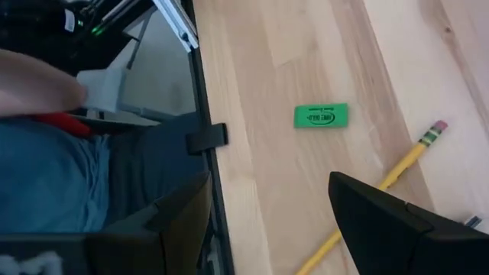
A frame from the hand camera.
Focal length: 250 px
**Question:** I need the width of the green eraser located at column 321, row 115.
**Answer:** I'd say 2.0cm.

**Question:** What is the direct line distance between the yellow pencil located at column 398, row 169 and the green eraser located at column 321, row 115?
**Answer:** ~7.3cm

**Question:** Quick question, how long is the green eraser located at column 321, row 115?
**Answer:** Around 4.6cm, longest side.

